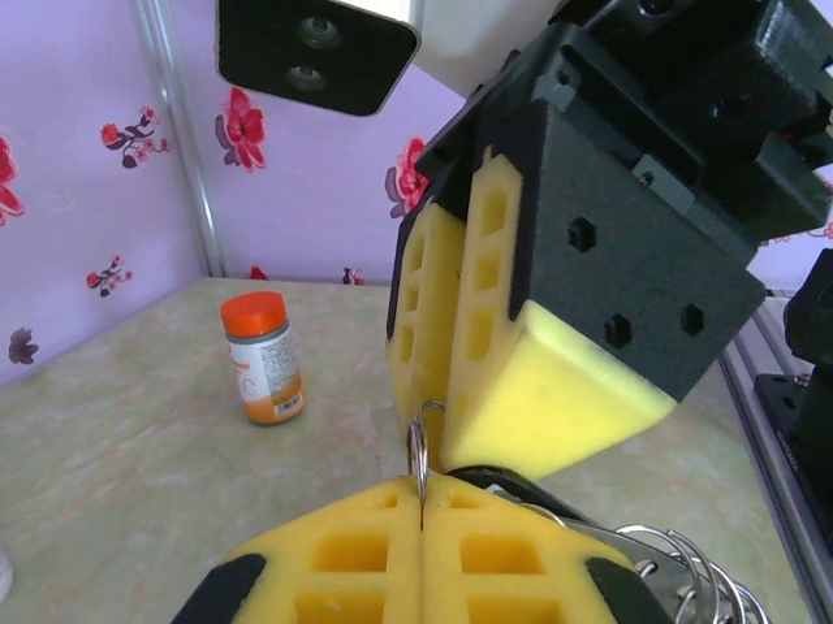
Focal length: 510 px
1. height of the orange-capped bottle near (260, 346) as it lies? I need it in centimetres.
10.8 centimeters
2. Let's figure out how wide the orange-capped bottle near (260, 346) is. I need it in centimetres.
5.0 centimeters
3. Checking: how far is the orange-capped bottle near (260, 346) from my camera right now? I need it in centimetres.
41.5 centimeters
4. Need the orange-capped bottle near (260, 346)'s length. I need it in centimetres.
11.3 centimeters
